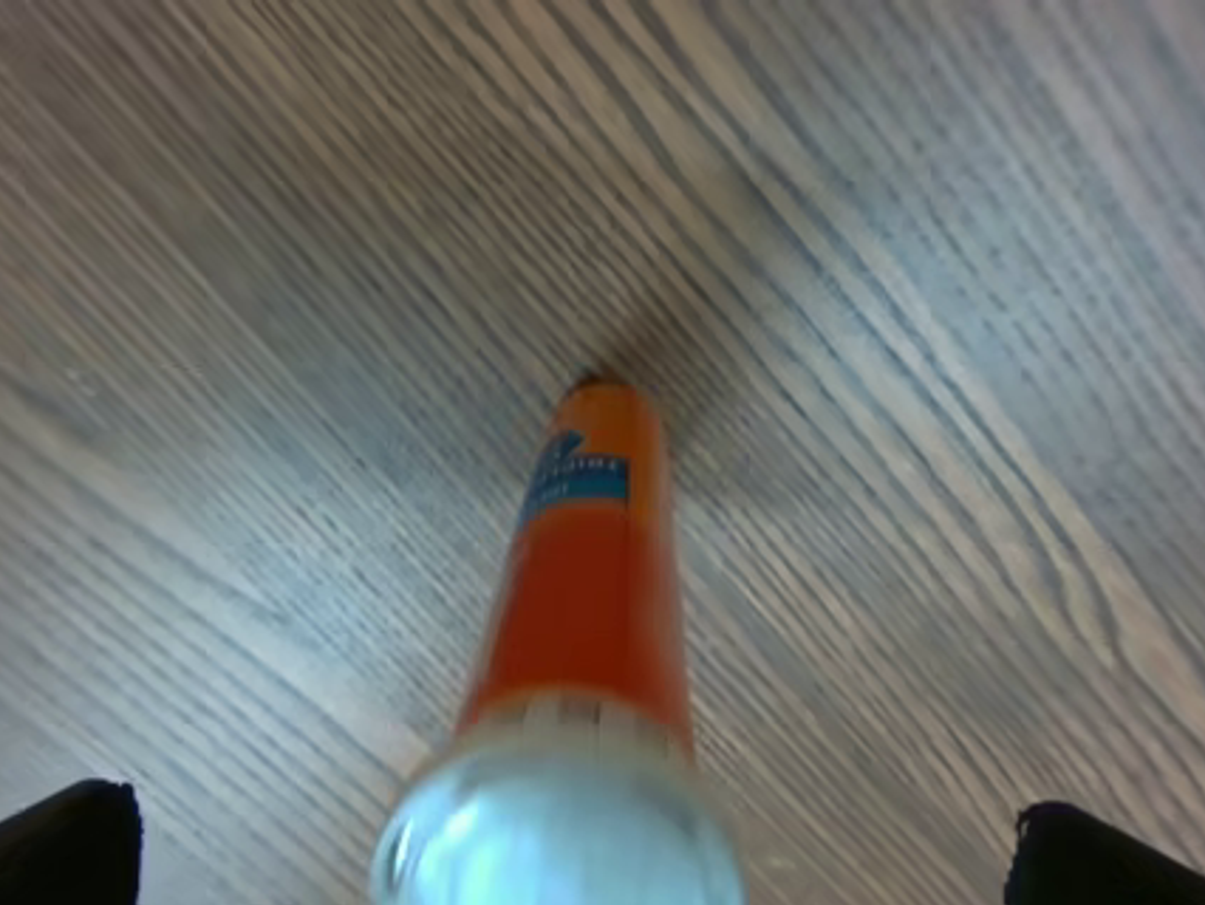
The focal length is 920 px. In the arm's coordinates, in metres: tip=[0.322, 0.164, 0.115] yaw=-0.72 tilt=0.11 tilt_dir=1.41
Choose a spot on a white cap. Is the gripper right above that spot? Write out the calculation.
White cap: pixel (558, 886)
Where the gripper would land: (563, 836)
Offset right in the image ≈ 0.000 m
Offset up in the image ≈ 0.006 m, after correcting for the viewing angle (in raw pixels, the point is below the landing spot)
Image right, in the arm's axes = (cos(yaw), sin(yaw)) = (cos(-0.72), sin(-0.72)) = (0.752, -0.659)
Image up, in the arm's axes = (-sin(yaw), cos(yaw)) = (0.659, 0.752)
Move = offset right × image right + offset up × image up = 0.000 × (0.752, -0.659) + 0.006 × (0.659, 0.752) = (0.004, 0.005) m
Target = tip + move = (0.322, 0.164) + (0.004, 0.005) = (0.326, 0.169) m
Length of the move = √(0.004² + 0.005²) = 0.006 m
Lined up (within 0.02 m)? 0.006 < 0.02, so yes
